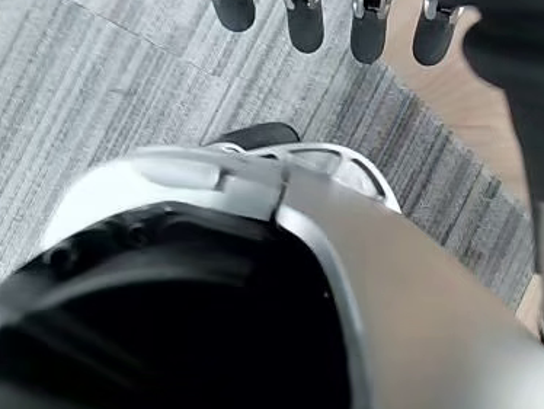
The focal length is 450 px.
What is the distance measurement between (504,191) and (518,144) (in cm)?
60.9

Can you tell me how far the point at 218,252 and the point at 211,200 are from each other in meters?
0.011

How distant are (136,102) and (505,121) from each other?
18.03 inches

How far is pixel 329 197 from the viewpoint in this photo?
4.20 inches

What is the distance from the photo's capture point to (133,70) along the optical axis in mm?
618

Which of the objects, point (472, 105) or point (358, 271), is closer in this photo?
point (358, 271)

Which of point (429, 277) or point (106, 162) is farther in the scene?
point (106, 162)

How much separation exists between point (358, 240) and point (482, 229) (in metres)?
0.581

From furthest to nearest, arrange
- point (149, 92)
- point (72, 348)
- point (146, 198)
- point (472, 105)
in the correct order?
point (149, 92)
point (472, 105)
point (146, 198)
point (72, 348)

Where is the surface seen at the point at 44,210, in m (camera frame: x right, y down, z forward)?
(-0.290, 0.005, 0.642)

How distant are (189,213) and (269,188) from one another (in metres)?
0.020

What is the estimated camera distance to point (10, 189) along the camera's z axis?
642 mm

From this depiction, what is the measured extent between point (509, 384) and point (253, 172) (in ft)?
0.201

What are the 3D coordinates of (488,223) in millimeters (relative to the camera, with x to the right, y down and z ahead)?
(301, 27, 604)

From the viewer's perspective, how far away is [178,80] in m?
0.616

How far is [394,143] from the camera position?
602 mm

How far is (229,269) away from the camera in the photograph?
0.274ft

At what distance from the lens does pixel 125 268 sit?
0.235 feet

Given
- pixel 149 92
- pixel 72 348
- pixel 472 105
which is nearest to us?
pixel 72 348

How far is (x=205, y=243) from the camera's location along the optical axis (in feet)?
0.266

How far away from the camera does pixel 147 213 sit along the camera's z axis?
0.275ft

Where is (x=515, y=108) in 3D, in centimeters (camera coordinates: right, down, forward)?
(3.3, -1.3, 5.7)

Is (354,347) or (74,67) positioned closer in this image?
(354,347)
